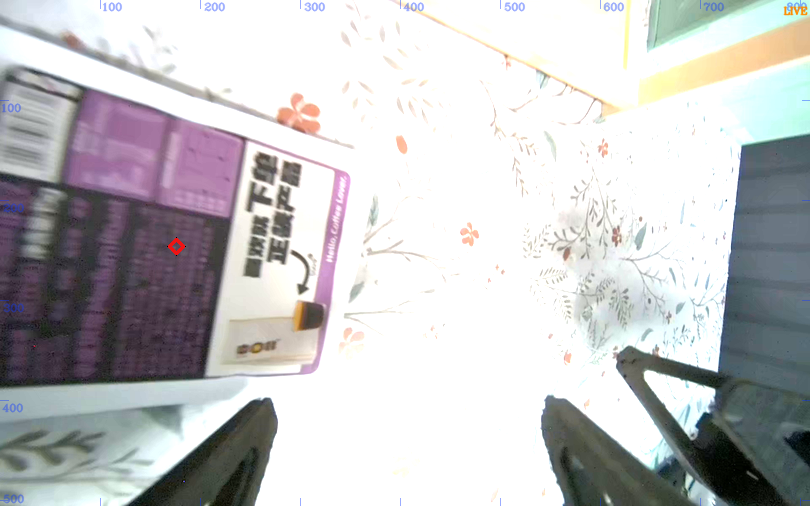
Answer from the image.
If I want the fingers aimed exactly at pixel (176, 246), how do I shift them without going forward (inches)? 2.9 to the left; 1.9 up
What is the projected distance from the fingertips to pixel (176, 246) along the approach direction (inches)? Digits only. 0.8
